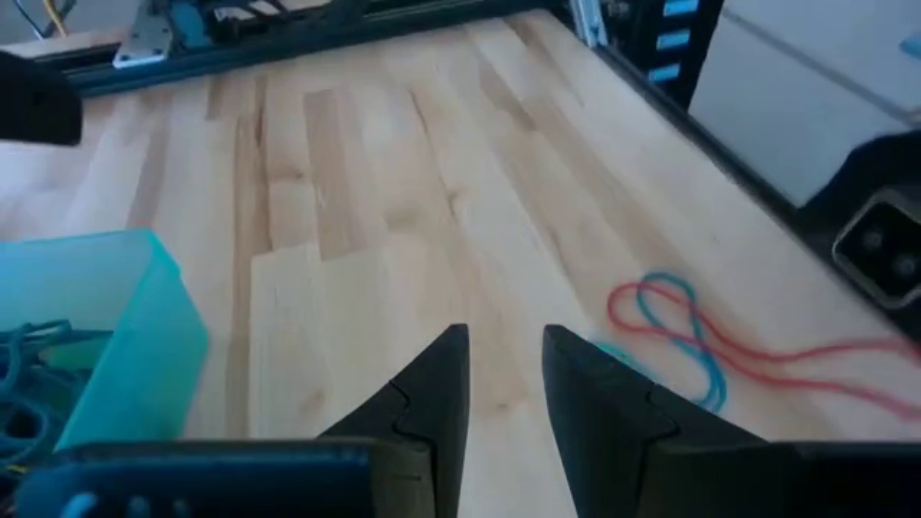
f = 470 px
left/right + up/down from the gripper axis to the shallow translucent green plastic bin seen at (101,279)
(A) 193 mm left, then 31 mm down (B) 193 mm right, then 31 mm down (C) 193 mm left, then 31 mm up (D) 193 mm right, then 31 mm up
A

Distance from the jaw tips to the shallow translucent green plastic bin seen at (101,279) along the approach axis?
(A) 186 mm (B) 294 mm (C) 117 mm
C

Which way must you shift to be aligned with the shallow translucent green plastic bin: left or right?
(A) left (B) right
A

